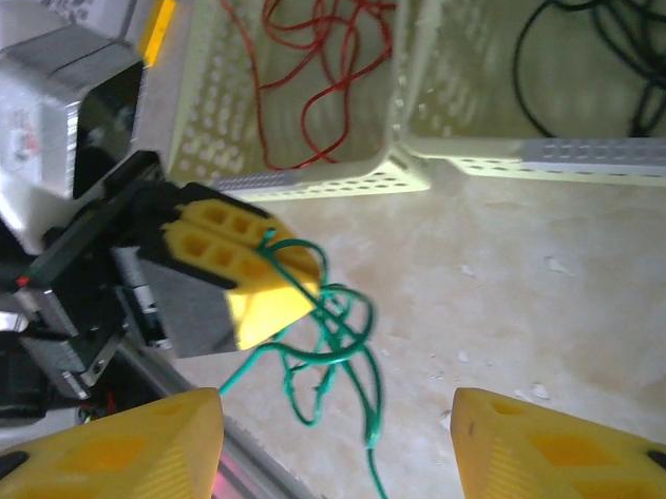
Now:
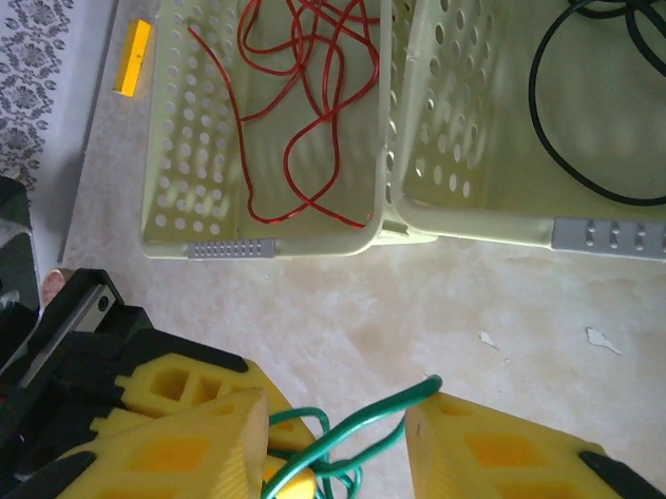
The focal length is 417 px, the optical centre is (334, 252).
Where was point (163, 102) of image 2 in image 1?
[194, 62]
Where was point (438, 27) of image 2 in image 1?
[444, 2]
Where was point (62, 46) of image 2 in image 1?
[85, 17]
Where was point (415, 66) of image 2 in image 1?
[424, 30]
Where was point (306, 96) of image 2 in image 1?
[322, 68]
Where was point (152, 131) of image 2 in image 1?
[184, 85]
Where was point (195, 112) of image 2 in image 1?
[221, 75]
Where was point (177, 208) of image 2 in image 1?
[200, 156]
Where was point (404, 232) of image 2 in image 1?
[406, 168]
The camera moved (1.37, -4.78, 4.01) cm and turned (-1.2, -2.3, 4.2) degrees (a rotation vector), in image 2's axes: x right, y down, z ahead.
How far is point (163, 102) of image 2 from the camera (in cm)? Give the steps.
Same point in image 1: (194, 62)
Lens distortion: small
Corrected for the turn = (194, 62) rotated by (1.2, 2.3, -4.2) degrees = (197, 64)
Shift in y = 64 - 102 = -38 px
Pixels from centre = 64 - 252 = -188 px
Depth = (focal length · move down - pixels from centre · move ahead) / shift = (417 · (-4.78) - (-188) · 4.01) / (-38) = (-1993.26 - (-753.88)) / (-38) = -1239.38 / (-38) = 32.6 cm
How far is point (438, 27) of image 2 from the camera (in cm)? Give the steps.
Same point in image 1: (444, 2)
Lens distortion: small
Corrected for the turn = (444, 2) rotated by (1.2, 2.3, -4.2) degrees = (444, -21)
Shift in y = -21 - 27 = -48 px
Pixels from centre = -21 - 252 = -273 px
Depth = (focal length · move down - pixels from centre · move ahead) / shift = (417 · (-4.78) - (-273) · 4.01) / (-48) = (-1993.26 - (-1094.73)) / (-48) = -898.53 / (-48) = 18.7 cm
